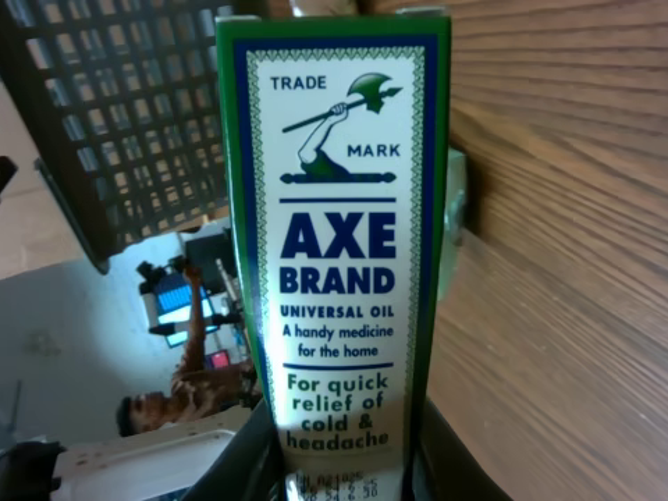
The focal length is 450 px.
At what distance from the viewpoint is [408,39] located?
61mm

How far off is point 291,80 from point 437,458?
5.8 cm

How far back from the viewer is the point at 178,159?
0.539 metres

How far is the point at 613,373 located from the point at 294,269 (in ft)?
0.682

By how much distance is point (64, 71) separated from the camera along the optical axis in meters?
0.439

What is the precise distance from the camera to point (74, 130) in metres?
0.467

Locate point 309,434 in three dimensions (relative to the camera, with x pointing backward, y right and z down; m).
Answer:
(-0.076, -0.004, 0.031)

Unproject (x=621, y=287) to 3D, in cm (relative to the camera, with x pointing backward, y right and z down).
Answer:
(-19.3, 12.6, 1.6)

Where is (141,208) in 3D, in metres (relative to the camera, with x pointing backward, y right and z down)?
(-0.544, -0.230, -0.051)

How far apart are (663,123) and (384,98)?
0.480 ft

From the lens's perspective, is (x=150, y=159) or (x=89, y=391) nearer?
(x=150, y=159)

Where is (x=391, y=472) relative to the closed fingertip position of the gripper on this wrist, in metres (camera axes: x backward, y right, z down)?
(0.016, 0.008, 0.005)

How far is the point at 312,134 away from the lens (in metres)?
0.064

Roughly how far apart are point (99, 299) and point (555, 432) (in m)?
3.869

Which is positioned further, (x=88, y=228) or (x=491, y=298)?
(x=88, y=228)

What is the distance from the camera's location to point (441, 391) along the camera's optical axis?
40.3 centimetres

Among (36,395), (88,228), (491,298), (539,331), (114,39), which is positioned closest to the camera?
(539,331)

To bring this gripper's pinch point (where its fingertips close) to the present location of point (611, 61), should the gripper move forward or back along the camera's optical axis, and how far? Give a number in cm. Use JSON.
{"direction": "forward", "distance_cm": 7.1}

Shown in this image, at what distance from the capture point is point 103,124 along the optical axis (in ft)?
1.573

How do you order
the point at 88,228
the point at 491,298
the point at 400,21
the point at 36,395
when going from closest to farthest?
the point at 400,21
the point at 491,298
the point at 88,228
the point at 36,395

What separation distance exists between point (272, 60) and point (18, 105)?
0.484 metres

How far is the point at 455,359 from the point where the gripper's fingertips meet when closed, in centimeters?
28.5

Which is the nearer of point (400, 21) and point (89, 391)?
point (400, 21)

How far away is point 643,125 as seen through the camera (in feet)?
0.533

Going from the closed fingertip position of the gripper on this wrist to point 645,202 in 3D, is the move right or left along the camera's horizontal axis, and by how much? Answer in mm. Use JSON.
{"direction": "right", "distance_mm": 119}

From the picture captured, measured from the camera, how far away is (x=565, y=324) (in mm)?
232
